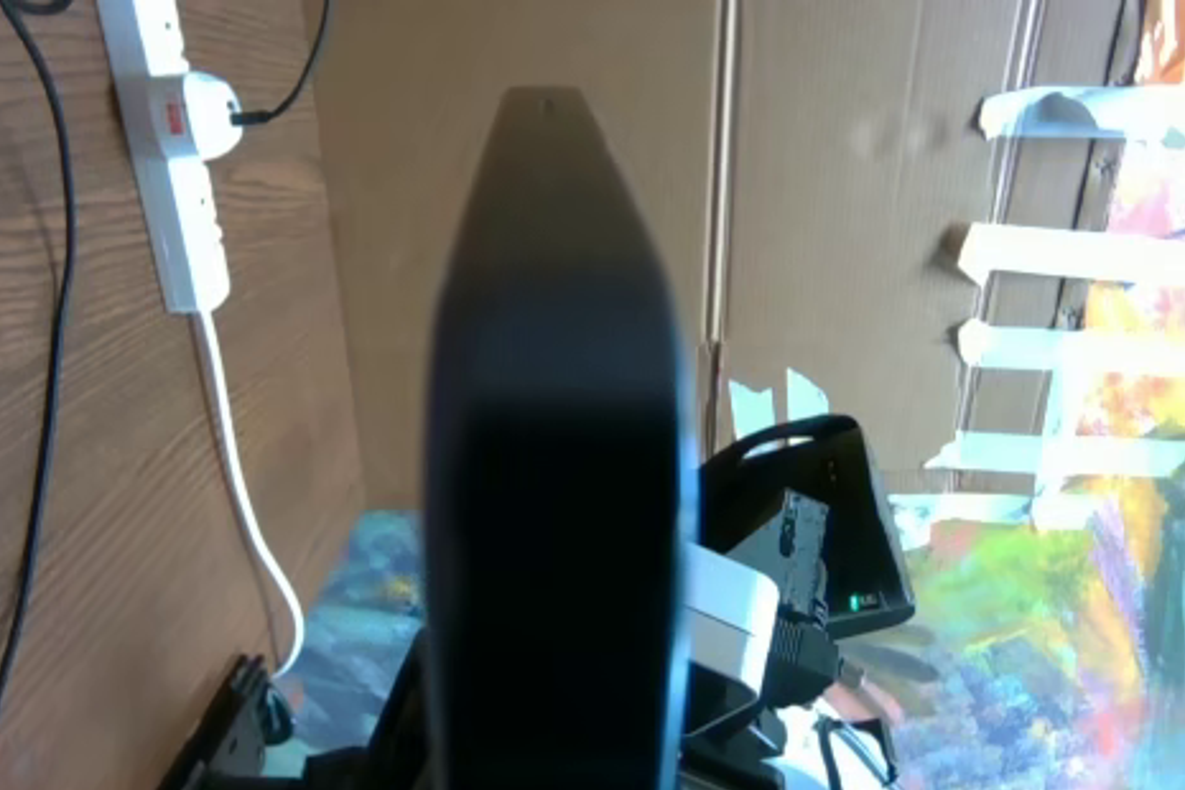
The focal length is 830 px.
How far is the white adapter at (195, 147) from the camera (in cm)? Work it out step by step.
Actual span ≈ 6.5 cm
Edges: (134, 161), (238, 138)
Span in pixels = √((238 - 134)² + (161 - 138)²) = 107 px
Distance from the camera = focal length · actual span / span in pixels = 830 · 6.5 / 107 = 50.4 cm
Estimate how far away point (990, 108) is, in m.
0.853
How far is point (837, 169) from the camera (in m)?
0.883
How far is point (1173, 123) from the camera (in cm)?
85.7
